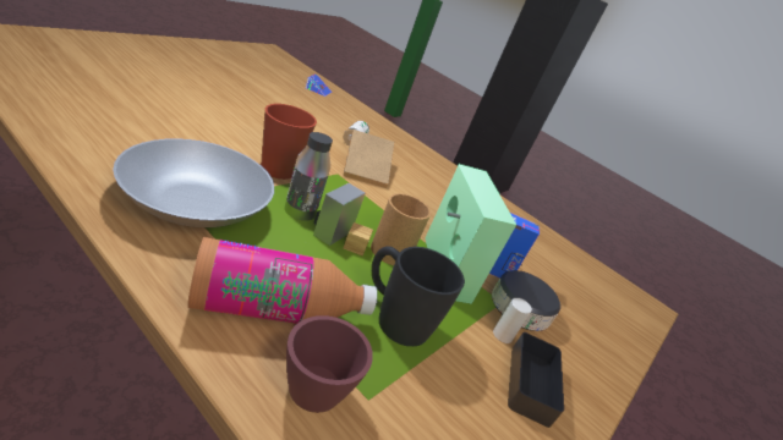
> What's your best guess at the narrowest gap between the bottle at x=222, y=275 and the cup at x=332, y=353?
roughly 2.3 cm
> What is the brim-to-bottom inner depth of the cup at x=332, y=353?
roughly 5.0 cm
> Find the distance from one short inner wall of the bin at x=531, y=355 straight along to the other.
roughly 9.5 cm
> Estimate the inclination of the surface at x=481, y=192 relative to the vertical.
roughly 90 degrees
